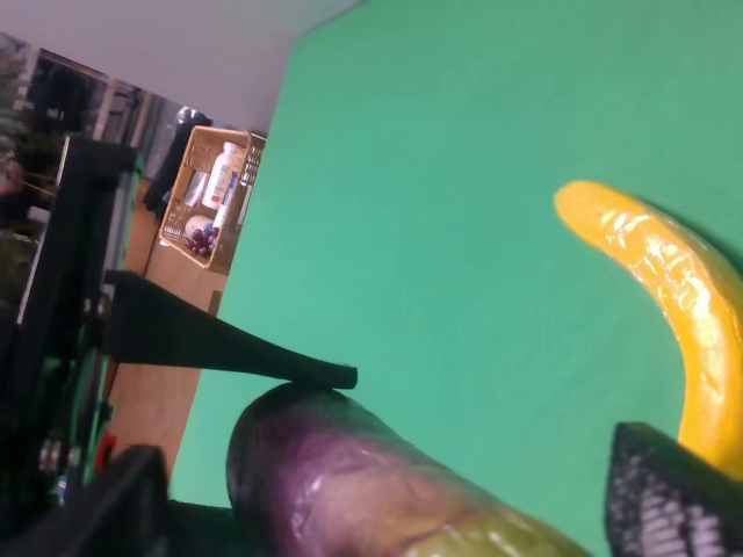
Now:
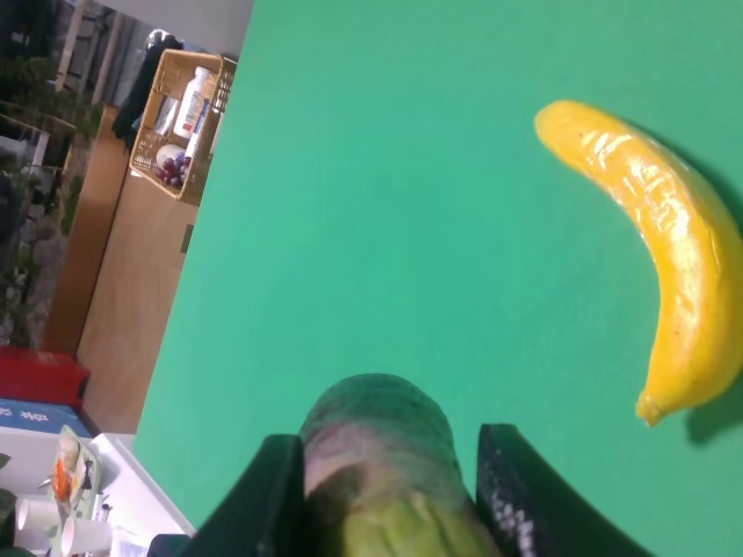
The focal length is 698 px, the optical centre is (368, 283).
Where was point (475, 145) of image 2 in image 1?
[496, 221]
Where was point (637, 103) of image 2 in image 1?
[654, 182]
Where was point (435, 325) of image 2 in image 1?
[462, 398]
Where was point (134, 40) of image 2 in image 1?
[163, 114]
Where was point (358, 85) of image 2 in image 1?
[381, 162]
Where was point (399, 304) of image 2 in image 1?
[426, 376]
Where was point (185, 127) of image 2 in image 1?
[213, 198]
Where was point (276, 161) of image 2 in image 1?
[303, 235]
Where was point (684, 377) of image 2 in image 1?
[713, 456]
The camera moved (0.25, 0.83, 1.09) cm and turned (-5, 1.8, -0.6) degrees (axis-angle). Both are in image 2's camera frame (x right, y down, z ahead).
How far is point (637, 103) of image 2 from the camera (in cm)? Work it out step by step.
In image 1: (654, 182)
Lens distortion: small
With the camera's turn undone = (654, 182) rotated by (5, -1.8, 0.6) degrees = (634, 123)
Disparity in y = 123 − 103 = 20 px
Pixels from centre = 123 − 283 = -160 px
Depth = (focal length × move down − pixels from centre × move ahead) ÷ disparity = (698 × 0.83 − (-160) × 1.09) ÷ 20 = (579.34 − (-174.4)) ÷ 20 = 753.74 ÷ 20 = 37.7 cm
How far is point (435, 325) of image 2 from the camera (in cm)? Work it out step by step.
In image 1: (462, 398)
Lens distortion: small
With the camera's turn undone = (462, 398) rotated by (5, -1.8, 0.6) degrees = (438, 337)
Disparity in y = 337 − 325 = 12 px
Pixels from centre = 337 − 283 = 54 px
Depth = (focal length × move down − pixels from centre × move ahead) ÷ disparity = (698 × 0.83 − 54 × 1.09) ÷ 12 = (579.34 − 58.86) ÷ 12 = 520.48 ÷ 12 = 43.4 cm
